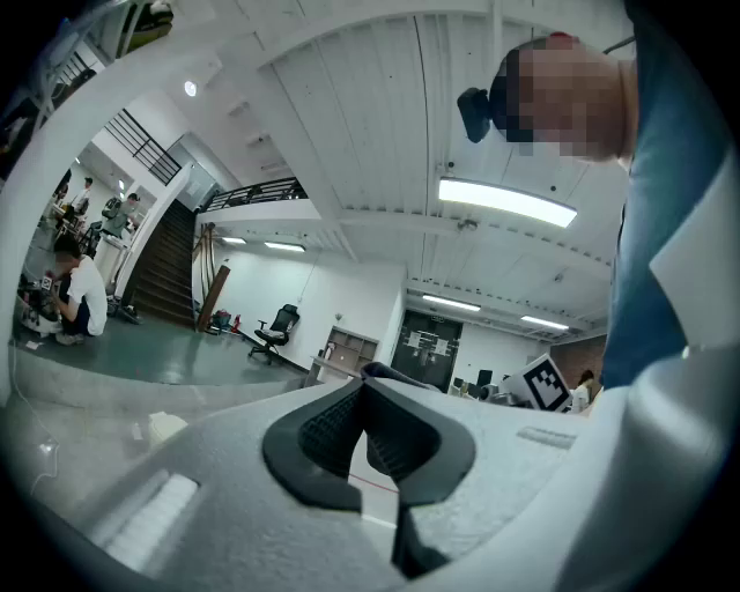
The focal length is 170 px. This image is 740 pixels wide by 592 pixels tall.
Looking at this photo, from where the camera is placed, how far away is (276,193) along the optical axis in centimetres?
346.2

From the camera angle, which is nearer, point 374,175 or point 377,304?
point 374,175

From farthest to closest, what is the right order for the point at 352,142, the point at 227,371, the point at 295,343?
the point at 295,343
the point at 227,371
the point at 352,142

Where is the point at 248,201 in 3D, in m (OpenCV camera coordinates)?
(-3.123, -2.420, 3.735)

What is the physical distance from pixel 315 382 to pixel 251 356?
47.75 inches

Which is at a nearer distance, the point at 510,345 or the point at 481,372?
the point at 481,372

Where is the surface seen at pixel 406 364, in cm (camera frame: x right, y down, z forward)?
(120.7, 220.1, 512.3)

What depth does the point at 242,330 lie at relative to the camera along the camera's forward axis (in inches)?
145.88

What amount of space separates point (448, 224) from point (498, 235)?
2.210ft

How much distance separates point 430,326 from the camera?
5.34m

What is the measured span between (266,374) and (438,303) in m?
4.06

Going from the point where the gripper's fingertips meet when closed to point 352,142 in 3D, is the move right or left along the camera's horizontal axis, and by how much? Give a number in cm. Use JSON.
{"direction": "left", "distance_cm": 16.2}

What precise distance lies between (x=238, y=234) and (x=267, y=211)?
96.01 inches

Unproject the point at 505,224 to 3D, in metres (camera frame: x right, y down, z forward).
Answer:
(1.654, -0.828, 1.687)

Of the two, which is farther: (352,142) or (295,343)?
(295,343)

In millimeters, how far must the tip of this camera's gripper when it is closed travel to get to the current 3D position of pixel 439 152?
1896

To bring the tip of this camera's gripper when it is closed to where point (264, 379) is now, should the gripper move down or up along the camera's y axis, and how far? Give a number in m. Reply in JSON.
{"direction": "down", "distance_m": 1.078}

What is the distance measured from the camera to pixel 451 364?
4.80 m

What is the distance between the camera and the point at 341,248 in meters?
3.62

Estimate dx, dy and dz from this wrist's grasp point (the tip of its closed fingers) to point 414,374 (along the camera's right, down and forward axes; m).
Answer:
(1.428, 2.399, 4.852)

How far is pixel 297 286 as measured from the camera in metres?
3.74

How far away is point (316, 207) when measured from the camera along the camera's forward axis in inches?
87.08

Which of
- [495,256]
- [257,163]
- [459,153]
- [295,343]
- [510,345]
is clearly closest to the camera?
[459,153]

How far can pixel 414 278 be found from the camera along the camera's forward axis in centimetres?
385.6

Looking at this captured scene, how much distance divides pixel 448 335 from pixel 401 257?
3.35 meters

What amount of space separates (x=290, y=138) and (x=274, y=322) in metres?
3.16

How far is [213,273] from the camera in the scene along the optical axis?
286.1cm
